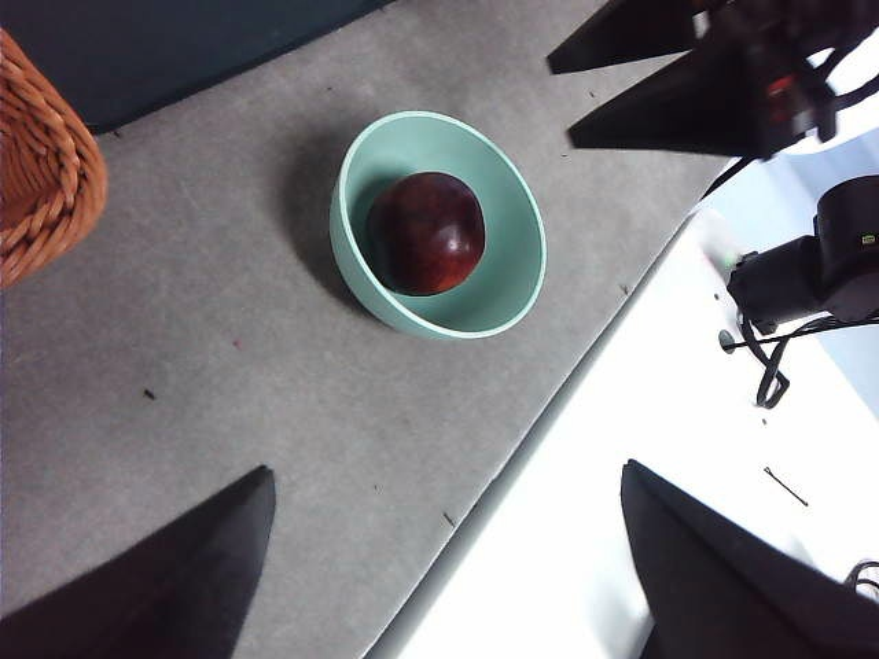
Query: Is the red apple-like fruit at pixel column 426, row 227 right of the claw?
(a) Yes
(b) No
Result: (b)
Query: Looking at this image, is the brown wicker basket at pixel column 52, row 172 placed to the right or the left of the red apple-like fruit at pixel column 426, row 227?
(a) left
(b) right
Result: (a)
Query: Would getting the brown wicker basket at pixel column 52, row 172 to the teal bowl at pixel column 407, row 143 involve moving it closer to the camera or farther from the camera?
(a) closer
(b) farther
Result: (b)
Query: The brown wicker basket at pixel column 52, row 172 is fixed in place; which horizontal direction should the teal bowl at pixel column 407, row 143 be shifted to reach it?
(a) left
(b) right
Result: (a)
